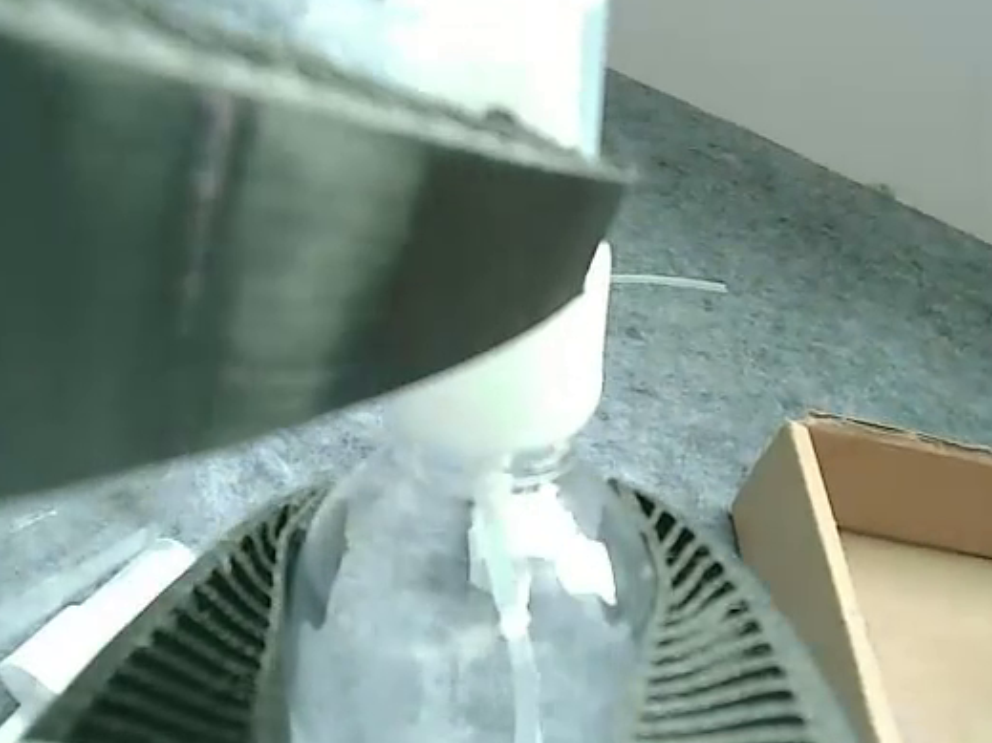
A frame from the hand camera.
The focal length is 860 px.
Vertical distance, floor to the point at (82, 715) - 11.8 cm
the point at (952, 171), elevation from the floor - 2.3 cm
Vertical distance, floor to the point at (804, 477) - 4.2 cm
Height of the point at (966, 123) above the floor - 4.6 cm
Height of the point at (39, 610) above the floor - 0.0 cm
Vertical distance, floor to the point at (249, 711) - 11.4 cm
